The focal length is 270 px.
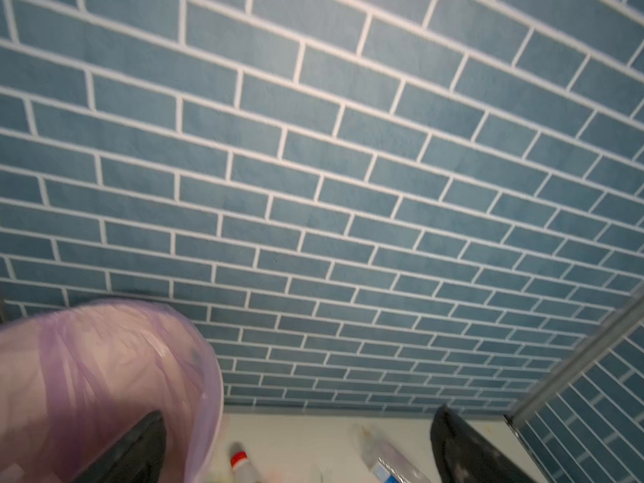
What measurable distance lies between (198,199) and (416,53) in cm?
31.4

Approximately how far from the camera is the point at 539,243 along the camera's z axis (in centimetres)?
52.8

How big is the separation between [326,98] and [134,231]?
306 millimetres

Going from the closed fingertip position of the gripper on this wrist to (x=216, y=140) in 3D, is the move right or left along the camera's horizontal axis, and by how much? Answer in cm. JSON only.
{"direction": "left", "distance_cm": 12.3}

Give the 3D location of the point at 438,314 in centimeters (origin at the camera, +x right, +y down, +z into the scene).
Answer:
(23.3, 14.2, 56.6)

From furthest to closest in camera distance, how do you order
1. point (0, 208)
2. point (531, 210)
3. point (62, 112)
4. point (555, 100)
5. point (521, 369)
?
point (521, 369) → point (531, 210) → point (555, 100) → point (0, 208) → point (62, 112)

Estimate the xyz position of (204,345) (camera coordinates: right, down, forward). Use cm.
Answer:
(-14.1, 11.7, 30.2)

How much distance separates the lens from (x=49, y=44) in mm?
262

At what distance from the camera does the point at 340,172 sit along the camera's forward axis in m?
0.385

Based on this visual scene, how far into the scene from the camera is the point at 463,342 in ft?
2.065

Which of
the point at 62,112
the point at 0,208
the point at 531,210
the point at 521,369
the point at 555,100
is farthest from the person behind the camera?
the point at 521,369

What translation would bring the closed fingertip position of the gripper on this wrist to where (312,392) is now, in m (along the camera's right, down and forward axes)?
(-0.014, 0.274, 0.521)

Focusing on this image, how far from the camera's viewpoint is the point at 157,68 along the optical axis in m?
0.291

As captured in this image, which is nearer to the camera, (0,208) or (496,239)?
(0,208)

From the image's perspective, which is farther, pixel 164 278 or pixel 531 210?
pixel 531 210

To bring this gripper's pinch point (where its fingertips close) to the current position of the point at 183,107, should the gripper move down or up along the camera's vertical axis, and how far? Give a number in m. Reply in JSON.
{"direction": "up", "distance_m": 0.202}

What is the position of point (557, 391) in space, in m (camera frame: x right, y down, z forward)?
(0.623, 0.374, 0.756)

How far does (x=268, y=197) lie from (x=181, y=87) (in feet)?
0.502

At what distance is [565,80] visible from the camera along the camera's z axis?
1.289 feet

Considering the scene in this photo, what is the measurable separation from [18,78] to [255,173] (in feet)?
0.842

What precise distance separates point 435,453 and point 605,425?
0.913m

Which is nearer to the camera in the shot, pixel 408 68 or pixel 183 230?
pixel 408 68

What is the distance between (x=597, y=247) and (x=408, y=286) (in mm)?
366

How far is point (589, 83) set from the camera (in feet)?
1.316

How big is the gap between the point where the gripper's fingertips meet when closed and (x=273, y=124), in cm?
32.0

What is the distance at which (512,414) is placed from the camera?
0.824 metres

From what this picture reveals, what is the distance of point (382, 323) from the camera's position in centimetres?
54.5
